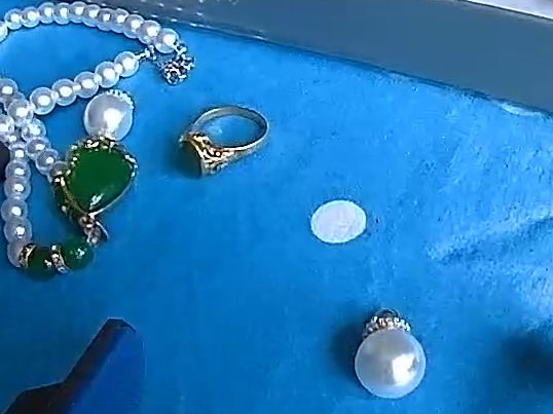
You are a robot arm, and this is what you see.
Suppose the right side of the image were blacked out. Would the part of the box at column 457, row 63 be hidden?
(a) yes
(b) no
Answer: a
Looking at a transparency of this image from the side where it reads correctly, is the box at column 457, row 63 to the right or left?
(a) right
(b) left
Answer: a
